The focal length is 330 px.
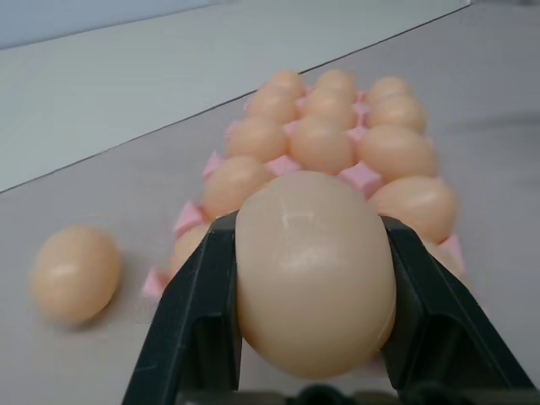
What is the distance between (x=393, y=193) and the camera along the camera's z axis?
156 millimetres

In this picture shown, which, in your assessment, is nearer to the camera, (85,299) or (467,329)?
(467,329)

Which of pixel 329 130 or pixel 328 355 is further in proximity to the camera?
pixel 329 130

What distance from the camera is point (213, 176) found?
16.5 cm

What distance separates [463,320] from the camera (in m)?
0.061

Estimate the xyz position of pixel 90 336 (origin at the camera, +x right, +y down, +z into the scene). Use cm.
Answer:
(-7.9, 5.8, 14.4)

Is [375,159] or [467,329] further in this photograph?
[375,159]

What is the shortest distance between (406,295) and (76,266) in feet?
0.431

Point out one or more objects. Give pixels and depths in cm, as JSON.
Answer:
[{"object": "loose eggs", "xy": [315, 271], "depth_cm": 6.5}]

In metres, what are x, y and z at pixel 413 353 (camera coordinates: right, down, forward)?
(0.028, 0.029, 0.064)

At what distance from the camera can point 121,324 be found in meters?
0.149

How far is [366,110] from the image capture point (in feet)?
0.762

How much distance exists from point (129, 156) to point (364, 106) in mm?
180

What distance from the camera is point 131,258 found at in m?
0.173

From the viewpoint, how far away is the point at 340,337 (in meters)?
0.063

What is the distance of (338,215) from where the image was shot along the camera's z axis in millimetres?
72
